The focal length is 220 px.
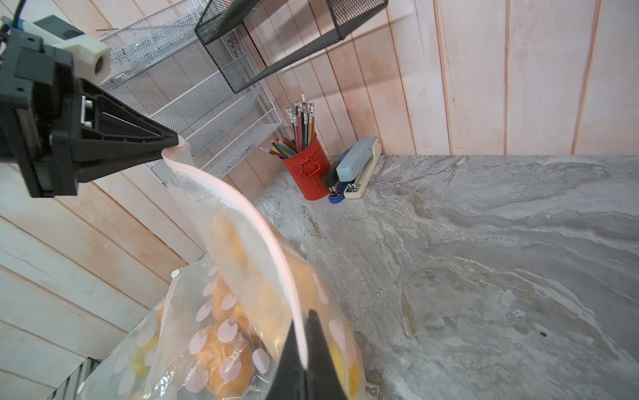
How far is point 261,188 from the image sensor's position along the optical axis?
73.8 cm

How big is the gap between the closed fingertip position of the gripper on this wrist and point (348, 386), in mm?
45

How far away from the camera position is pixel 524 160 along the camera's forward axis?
12.88 inches

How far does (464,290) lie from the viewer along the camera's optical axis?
252 mm

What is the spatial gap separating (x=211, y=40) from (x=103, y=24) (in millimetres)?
240

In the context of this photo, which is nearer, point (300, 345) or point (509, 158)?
point (300, 345)

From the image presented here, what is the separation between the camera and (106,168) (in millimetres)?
180

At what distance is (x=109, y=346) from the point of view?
1.847ft

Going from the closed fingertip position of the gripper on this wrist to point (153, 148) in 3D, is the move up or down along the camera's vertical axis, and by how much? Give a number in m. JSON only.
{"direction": "up", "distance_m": 0.090}

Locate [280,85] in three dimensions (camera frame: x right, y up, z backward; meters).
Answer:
(-0.073, 0.296, -0.636)

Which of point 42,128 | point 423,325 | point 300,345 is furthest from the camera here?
point 423,325

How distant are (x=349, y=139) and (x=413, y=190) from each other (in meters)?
0.239

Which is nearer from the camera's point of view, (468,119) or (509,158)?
(509,158)

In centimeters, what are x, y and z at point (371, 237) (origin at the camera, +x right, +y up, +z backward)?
(10.8, -6.2, -37.0)

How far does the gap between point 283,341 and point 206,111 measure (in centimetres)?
58.0

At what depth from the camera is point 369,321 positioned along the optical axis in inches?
11.02

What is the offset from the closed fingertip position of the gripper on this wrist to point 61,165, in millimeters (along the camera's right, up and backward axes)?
(-174, 72, -62)

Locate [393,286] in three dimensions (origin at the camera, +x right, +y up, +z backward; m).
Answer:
(0.116, -0.110, -0.295)

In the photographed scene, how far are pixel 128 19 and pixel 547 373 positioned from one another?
0.840 meters

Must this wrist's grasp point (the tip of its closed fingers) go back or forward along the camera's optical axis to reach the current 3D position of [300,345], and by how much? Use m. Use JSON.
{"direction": "back", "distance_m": 0.023}

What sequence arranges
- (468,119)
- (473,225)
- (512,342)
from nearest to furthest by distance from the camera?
1. (512,342)
2. (473,225)
3. (468,119)

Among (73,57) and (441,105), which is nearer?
(73,57)

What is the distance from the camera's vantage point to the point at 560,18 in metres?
0.249

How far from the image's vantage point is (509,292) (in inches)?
9.09

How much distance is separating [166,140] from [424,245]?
0.332 meters

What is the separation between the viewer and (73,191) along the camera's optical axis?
0.557 ft

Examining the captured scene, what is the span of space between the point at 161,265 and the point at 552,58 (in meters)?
0.840
